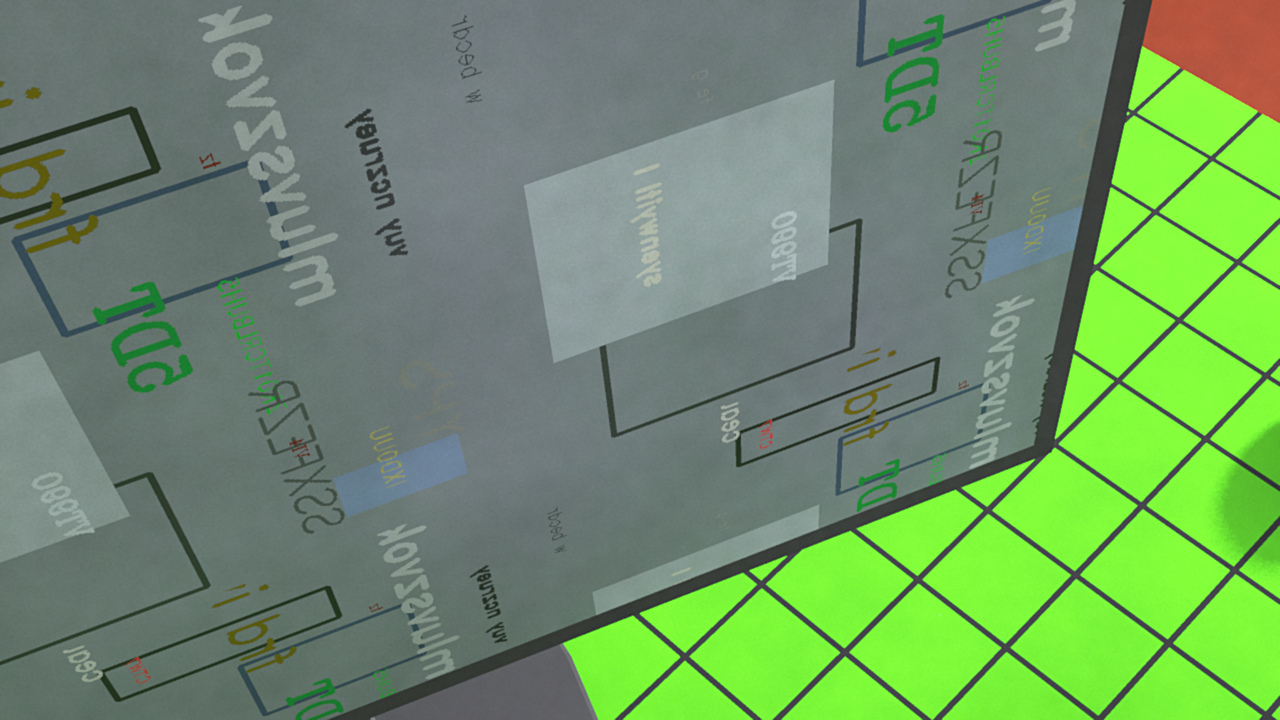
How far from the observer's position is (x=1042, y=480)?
0.80 metres

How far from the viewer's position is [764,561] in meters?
0.62

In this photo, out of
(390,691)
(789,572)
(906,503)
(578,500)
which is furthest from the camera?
(789,572)

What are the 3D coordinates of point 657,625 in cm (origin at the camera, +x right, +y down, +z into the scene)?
(0.7, 11.3, 77.2)

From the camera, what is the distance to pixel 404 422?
483 mm

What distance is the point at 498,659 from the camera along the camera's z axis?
0.60 meters

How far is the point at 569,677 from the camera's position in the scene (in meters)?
0.75

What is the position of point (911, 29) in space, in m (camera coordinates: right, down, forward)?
(0.066, -0.081, 0.442)

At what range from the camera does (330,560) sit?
519 millimetres

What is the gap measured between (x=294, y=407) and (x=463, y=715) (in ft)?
1.02

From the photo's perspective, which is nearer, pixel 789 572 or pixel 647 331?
pixel 647 331

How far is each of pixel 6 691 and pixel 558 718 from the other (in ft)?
0.91

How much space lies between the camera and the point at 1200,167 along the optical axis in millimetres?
905

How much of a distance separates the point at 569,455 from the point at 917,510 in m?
0.31

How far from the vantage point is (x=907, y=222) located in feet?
1.65

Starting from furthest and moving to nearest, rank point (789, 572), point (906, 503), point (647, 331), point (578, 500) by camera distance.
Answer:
point (789, 572) → point (906, 503) → point (578, 500) → point (647, 331)

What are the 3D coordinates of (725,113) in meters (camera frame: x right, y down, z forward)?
(0.021, -0.060, 0.439)

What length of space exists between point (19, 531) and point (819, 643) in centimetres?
39.2

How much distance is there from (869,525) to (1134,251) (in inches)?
8.01

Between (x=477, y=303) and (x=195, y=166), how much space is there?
0.09 meters

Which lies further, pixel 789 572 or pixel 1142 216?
pixel 1142 216

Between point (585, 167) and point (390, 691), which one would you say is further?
point (390, 691)

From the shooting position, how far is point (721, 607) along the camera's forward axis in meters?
0.78
